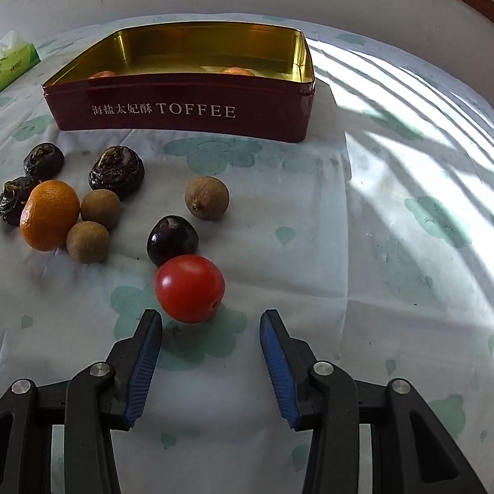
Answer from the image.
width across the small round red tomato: 1.2 inches
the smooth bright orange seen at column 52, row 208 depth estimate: 5.1 inches
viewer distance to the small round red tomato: 4.4 inches
